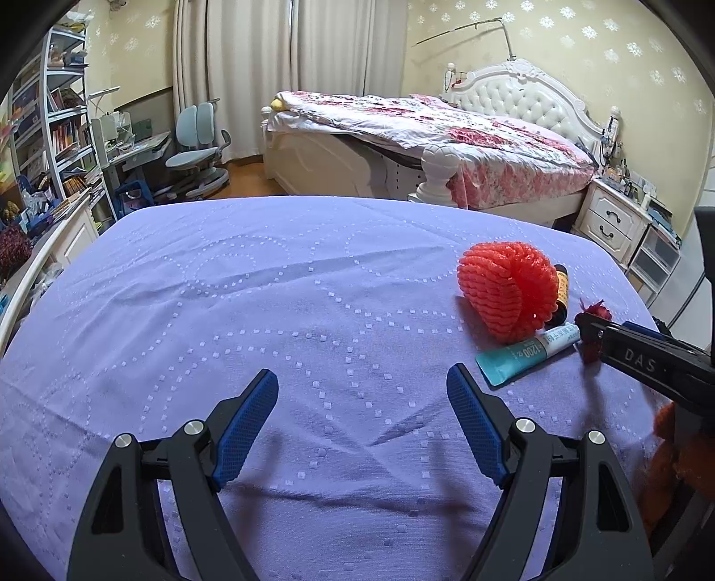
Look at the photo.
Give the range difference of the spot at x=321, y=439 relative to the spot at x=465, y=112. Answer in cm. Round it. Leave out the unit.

-163

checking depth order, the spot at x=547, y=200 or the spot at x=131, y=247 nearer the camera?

spot at x=131, y=247

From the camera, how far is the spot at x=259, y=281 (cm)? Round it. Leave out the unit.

20

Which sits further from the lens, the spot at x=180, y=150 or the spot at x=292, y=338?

spot at x=180, y=150

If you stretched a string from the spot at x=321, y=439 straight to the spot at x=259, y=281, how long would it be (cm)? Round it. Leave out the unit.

13

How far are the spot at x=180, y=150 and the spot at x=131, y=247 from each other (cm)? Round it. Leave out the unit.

241

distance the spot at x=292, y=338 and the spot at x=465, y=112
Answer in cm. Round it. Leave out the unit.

242

